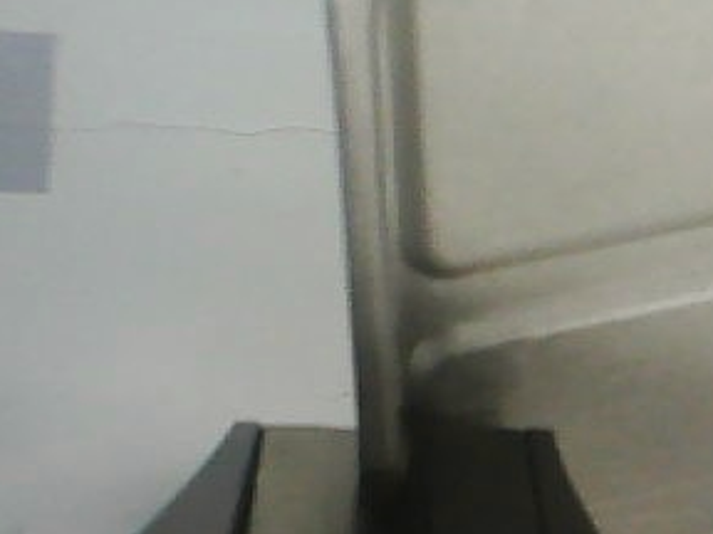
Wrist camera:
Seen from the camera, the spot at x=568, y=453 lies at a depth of 0.143 m.
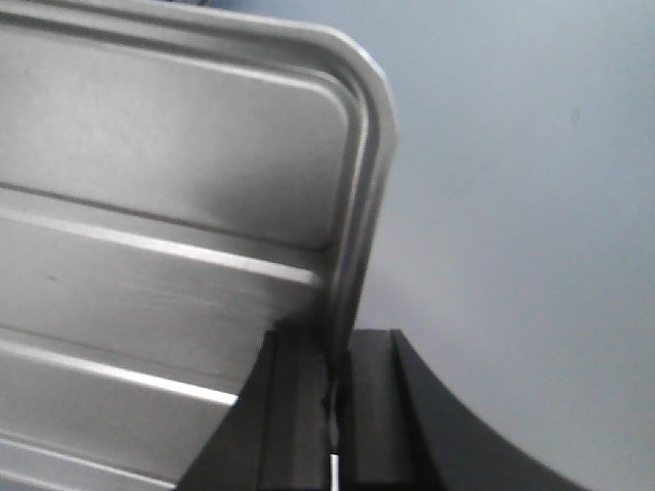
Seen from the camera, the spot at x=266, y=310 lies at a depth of 0.112 m.
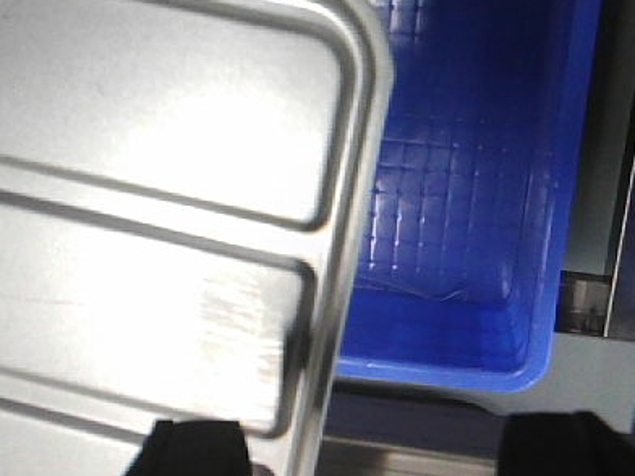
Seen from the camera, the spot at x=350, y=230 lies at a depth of 0.148 m.
